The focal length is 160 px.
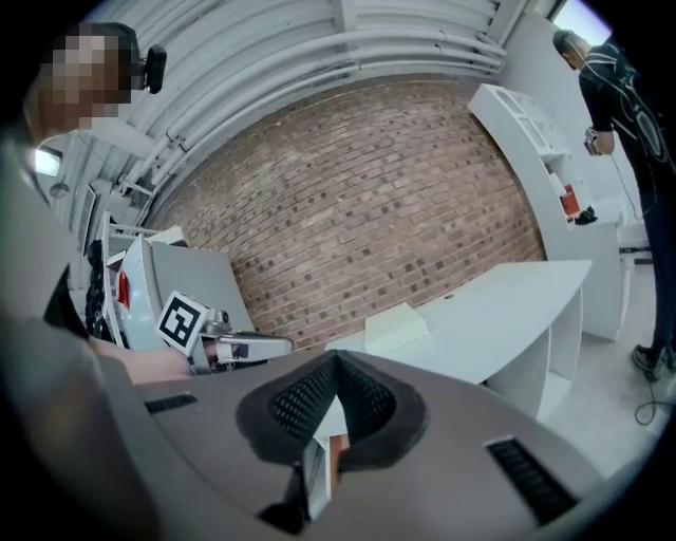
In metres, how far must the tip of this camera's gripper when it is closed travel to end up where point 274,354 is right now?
0.143

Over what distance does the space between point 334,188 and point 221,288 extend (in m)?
0.857

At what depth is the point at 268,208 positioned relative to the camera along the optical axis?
36.48 inches

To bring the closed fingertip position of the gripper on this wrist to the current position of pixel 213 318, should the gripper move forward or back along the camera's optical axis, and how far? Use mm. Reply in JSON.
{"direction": "forward", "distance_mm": 104}

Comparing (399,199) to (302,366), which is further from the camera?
(399,199)

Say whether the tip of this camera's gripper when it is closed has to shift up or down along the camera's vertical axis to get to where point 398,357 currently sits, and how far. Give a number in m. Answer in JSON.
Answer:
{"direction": "down", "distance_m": 0.238}

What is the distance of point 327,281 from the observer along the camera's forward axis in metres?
0.893

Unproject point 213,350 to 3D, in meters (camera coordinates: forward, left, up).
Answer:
(0.169, 0.171, -0.105)

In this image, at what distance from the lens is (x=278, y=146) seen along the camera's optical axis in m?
0.923

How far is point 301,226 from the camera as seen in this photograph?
905mm

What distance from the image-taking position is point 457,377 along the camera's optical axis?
29.1cm

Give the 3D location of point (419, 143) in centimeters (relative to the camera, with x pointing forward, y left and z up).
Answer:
(82.5, -52.4, 86.0)

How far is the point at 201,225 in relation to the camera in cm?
99.6

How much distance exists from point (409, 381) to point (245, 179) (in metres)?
1.347

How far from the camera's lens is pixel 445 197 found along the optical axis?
0.818 metres

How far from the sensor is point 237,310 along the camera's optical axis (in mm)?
799

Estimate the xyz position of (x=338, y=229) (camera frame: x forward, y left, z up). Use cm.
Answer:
(88.2, 1.4, 24.0)

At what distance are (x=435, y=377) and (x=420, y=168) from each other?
3.706 feet

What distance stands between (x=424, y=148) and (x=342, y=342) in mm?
1310

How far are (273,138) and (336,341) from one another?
4.824 ft

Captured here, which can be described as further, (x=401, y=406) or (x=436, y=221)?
(x=436, y=221)

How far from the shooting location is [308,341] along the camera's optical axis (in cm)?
91.1

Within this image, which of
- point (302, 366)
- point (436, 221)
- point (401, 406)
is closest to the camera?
point (401, 406)

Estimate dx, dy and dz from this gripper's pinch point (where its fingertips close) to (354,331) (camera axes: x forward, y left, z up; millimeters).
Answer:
(774, -83, -285)

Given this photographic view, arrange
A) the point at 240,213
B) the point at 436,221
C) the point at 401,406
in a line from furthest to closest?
the point at 240,213, the point at 436,221, the point at 401,406

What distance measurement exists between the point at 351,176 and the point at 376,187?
0.166 metres

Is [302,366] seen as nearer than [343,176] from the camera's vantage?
Yes
